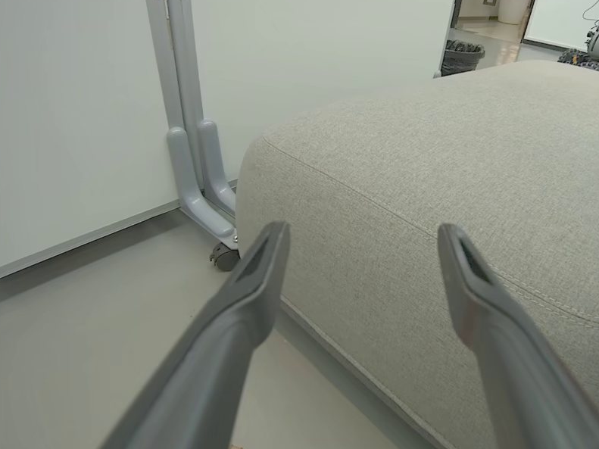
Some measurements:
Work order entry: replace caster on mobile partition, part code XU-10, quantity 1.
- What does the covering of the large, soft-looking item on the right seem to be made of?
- It seems to be made of woven fabric.
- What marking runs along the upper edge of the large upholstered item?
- A stitched seam runs along its upper edge.
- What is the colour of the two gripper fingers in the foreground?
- Grey
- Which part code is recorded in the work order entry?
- XU-10
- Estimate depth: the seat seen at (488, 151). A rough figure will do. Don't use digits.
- forty-two centimetres
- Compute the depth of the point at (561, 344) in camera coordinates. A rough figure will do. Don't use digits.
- twenty-seven centimetres
